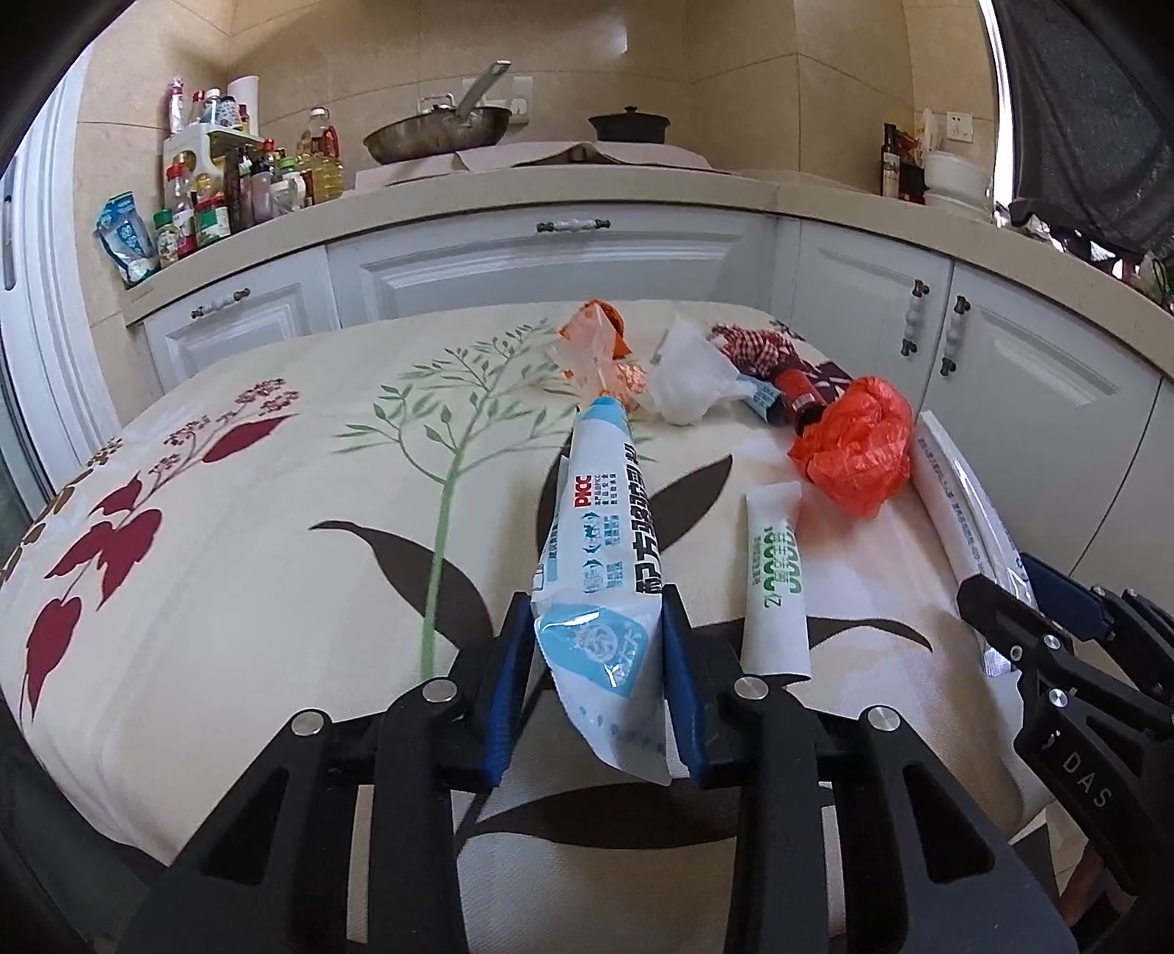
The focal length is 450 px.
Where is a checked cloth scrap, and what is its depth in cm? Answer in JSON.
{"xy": [756, 342], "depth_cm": 26.5}
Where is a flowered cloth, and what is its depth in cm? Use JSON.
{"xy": [243, 514], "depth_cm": 18.0}
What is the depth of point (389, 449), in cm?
22.3
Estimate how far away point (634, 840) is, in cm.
8.1
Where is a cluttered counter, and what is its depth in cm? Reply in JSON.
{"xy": [558, 180], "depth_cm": 56.5}
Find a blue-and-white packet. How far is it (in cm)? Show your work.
Location: (602, 544)
Endpoints: (531, 592), (661, 588)
Size in pixels = √((661 − 531)² + (592 − 588)²) = 130 px
Real size ≈ 3.4 cm
Distance from the camera = focal length × real size ÷ size in pixels = 450 × 3.4 ÷ 130 = 11.8 cm
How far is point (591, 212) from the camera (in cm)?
62.0
